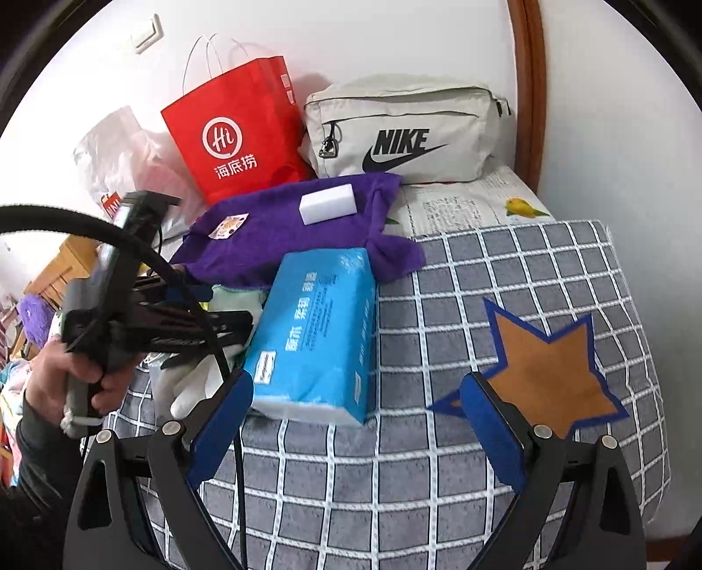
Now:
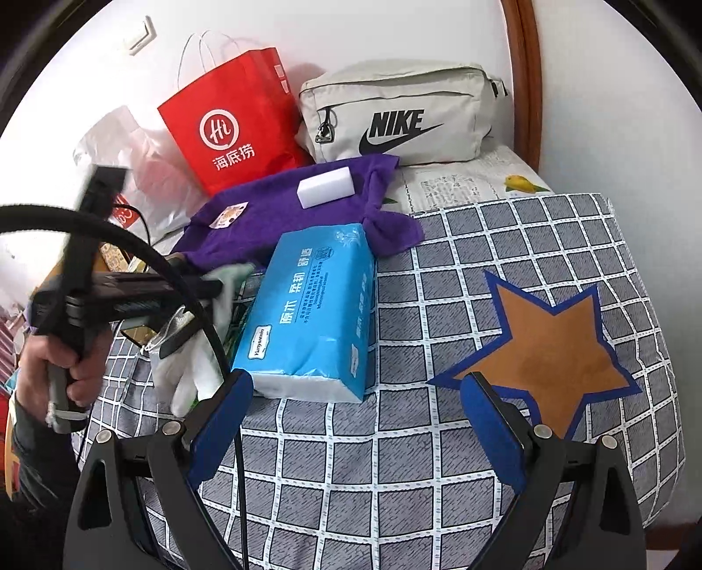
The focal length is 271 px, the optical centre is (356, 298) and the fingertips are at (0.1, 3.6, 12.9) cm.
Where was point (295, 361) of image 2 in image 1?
[301, 389]
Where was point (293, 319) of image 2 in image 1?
[298, 346]
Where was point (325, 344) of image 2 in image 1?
[331, 373]
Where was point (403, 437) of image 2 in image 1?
[402, 460]
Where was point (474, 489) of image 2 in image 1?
[468, 508]
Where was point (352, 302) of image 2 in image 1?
[356, 330]
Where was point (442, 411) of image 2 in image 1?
[439, 435]
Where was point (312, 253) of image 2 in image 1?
[316, 278]
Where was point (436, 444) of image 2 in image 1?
[433, 467]
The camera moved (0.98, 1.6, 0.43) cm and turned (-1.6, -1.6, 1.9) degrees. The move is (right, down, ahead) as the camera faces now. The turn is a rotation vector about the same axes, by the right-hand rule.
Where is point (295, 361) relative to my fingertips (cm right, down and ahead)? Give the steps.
Match in image 1: (301, 389)
Lens distortion: too large to triangulate
Estimated depth: about 17.3 cm
Right of the camera: about -4.0 cm
Down from the camera: about 4.2 cm
From the fingertips = (right, down, depth) - fingertips = (-4.0, 4.2, 17.3) - (0.1, 3.6, 12.9) = (-4.1, 0.6, 4.4) cm
If I closed now, would that point be between the fingertips? no
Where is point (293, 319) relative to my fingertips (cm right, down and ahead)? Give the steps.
Match in image 1: (298, 346)
Lens distortion: small
With the camera's turn undone = (298, 346) rotated by (1.6, 1.6, -1.9) degrees = (308, 340)
Parallax in y = 340 - 319 = 21 px
Pixels from centre = 340 - 298 = 42 px
Depth = (focal length * move down - pixels from centre * move ahead) / parallax = (271 * 1.6 - 42 * 0.43) / 21 = (433.6 - 18.06) / 21 = 415.54 / 21 = 19.8 cm
Right of the camera = (x - centre x) * depth / focal length = (293 - 356) * 19.8 / 271 = -4.6 cm
Down from the camera = (y - centre y) * depth / focal length = (319 - 298) * 19.8 / 271 = 1.5 cm
From the fingertips = (right, down, depth) - fingertips = (-4.6, 1.5, 19.8) - (0.1, 3.6, 12.9) = (-4.7, -2.1, 6.9) cm
If I closed now, would that point be between the fingertips? no
